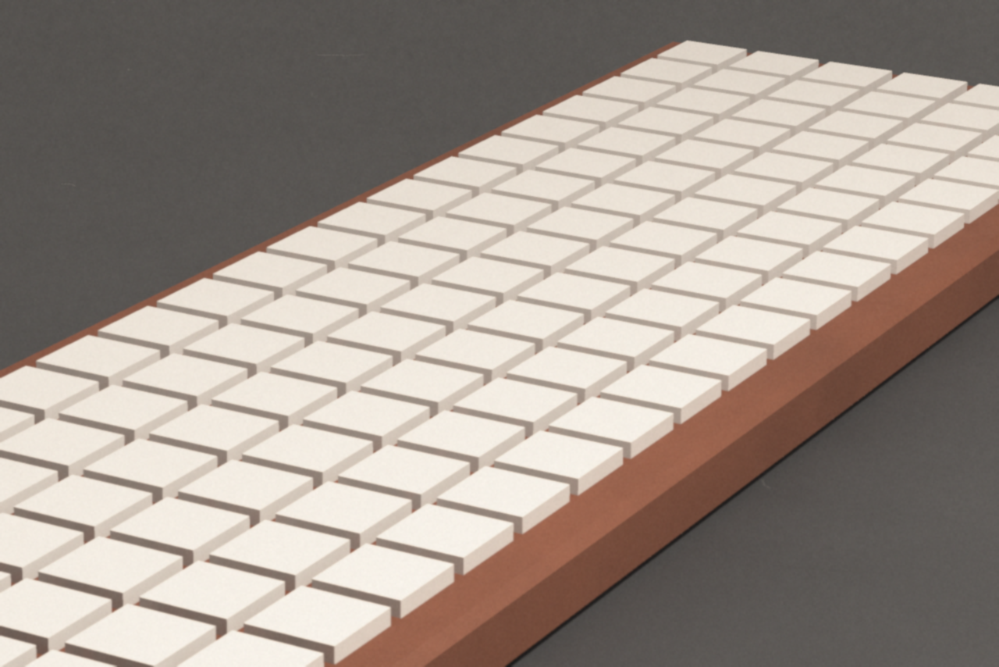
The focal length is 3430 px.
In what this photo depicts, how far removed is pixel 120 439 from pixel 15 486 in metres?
0.03

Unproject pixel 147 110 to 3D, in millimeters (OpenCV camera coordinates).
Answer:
(-86, -54, 836)

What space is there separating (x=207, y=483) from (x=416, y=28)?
0.36 m

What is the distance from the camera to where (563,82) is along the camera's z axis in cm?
86.3

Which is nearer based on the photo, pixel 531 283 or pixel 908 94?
pixel 531 283

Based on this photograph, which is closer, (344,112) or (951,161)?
(951,161)

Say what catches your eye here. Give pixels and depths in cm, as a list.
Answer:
- keyboard (492, 371): 61.7 cm

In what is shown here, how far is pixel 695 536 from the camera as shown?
0.59 metres

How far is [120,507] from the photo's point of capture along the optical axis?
555 millimetres

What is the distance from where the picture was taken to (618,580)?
1.871 feet

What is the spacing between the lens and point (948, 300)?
0.68 metres

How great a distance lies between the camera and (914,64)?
0.88m

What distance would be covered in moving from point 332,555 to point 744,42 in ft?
1.27

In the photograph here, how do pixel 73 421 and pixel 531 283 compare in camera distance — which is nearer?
pixel 73 421

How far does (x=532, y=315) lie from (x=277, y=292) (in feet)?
0.17

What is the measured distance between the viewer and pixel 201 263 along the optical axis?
726mm

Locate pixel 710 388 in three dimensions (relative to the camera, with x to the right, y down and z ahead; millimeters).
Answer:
(37, 10, 609)

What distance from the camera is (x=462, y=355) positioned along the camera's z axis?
2.047ft
